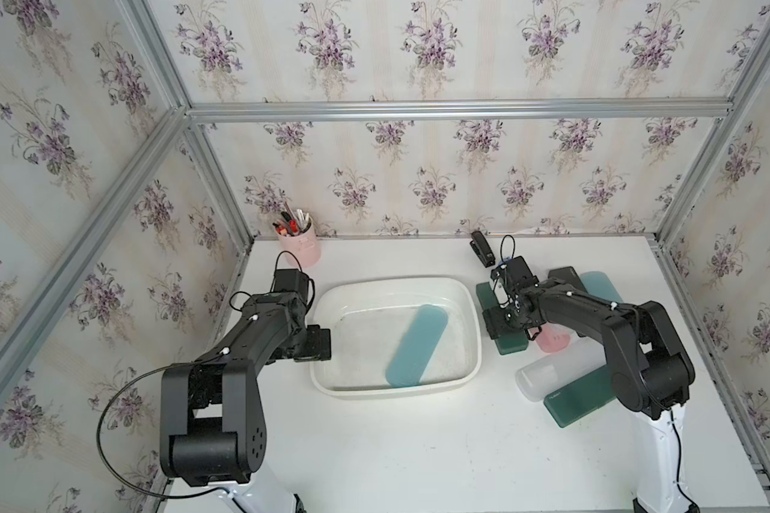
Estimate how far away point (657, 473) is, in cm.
61.4
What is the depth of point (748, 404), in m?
0.962
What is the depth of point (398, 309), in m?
1.069
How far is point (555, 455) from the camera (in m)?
0.861
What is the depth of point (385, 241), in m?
1.248
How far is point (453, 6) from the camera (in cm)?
84.3
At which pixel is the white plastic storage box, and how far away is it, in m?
(369, 317), 1.060 m
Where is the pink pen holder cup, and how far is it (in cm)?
(306, 245), 109.9 cm
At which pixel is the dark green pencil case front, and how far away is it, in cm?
(568, 404), 90.9 cm
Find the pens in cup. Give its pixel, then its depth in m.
(287, 227), 1.080 m
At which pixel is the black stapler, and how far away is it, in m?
(481, 248), 1.163 m
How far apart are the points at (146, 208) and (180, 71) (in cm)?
29.2
